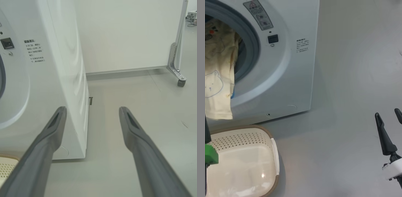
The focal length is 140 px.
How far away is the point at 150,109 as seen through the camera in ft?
2.44

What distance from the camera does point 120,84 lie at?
1.00 m

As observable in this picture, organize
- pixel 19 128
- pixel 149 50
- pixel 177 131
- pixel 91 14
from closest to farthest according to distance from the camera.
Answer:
pixel 19 128 < pixel 177 131 < pixel 91 14 < pixel 149 50

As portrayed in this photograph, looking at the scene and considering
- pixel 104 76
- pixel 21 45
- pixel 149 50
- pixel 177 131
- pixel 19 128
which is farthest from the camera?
pixel 104 76

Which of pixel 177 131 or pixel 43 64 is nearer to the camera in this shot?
pixel 43 64

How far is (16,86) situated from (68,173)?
0.37 metres

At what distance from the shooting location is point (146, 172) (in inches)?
2.52

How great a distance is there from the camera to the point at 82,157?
50.1cm

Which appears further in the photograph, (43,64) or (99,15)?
(99,15)

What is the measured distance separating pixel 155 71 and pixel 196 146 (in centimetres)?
68.0

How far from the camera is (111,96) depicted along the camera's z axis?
2.889 ft

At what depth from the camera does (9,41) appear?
262 millimetres

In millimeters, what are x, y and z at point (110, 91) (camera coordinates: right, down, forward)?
(79, -45, 933)

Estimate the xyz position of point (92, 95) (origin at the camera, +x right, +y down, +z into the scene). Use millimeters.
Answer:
(-44, -21, 917)

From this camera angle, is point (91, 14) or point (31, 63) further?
point (91, 14)

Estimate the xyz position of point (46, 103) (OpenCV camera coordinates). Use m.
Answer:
(-0.133, 0.013, 0.334)

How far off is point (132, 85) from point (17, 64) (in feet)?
2.57

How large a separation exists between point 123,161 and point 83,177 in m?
0.17

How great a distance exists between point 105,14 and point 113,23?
0.07m

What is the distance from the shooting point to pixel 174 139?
57.1cm

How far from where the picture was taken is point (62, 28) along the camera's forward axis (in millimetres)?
363

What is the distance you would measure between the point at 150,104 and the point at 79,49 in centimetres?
48.1

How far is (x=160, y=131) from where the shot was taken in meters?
0.62
